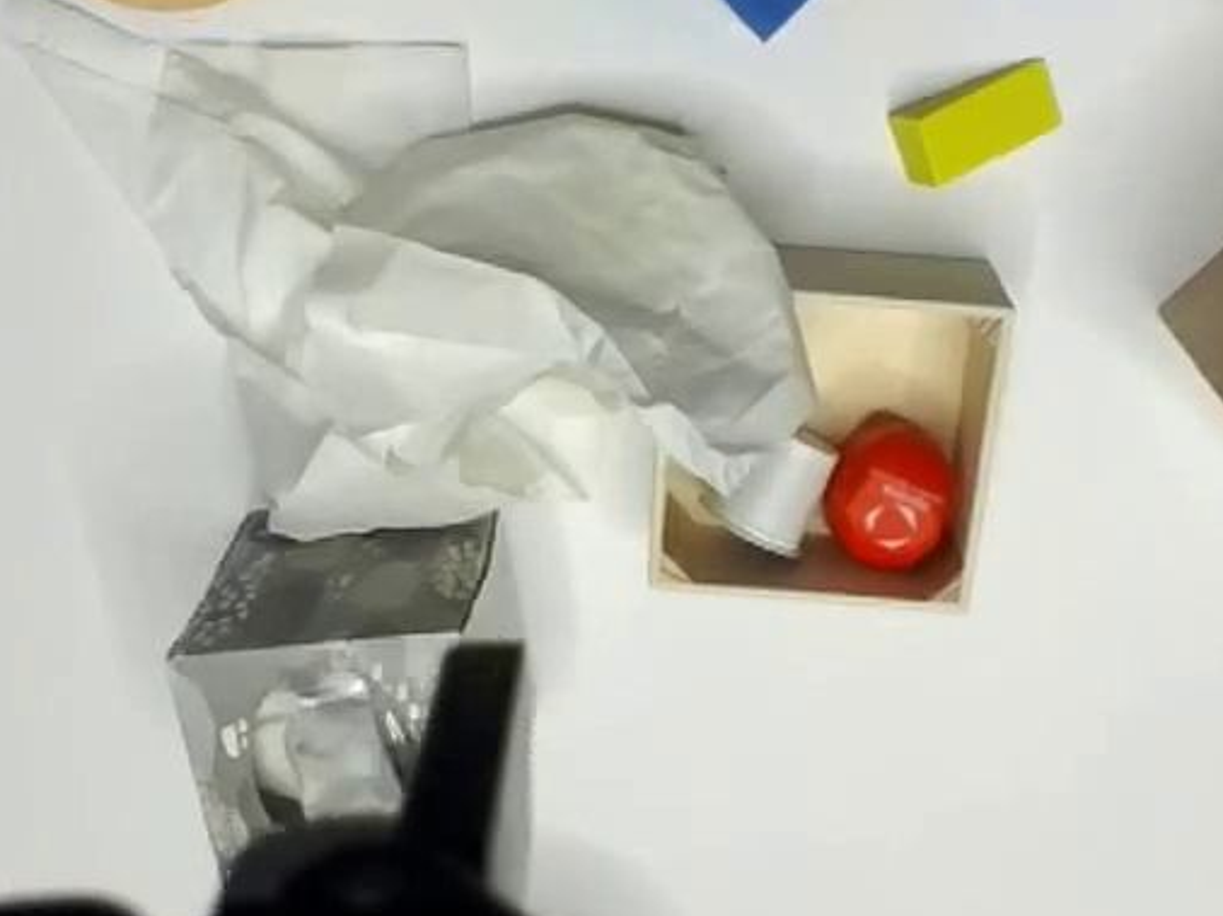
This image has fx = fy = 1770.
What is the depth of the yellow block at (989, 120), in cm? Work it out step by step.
Physical span ≈ 6.4 cm
Edge pixels: (900, 154), (1056, 95)
Span in the image = √((1056 - 900)² + (154 - 95)²) = 167 px
Depth = focal length × physical span / span in the image = 1770 × 6.4 / 167 = 67.8 cm
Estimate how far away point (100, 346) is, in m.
0.745
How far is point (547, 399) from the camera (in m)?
0.698
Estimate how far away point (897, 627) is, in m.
0.791
